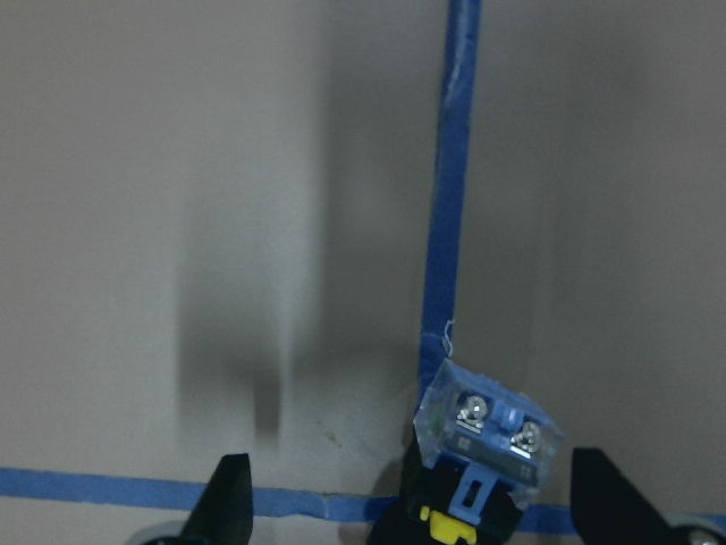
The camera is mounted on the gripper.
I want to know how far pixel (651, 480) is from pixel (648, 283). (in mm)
65 mm
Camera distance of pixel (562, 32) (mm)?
161 mm
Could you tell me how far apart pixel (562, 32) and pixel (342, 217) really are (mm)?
88 mm
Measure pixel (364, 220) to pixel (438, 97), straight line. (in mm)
44 mm
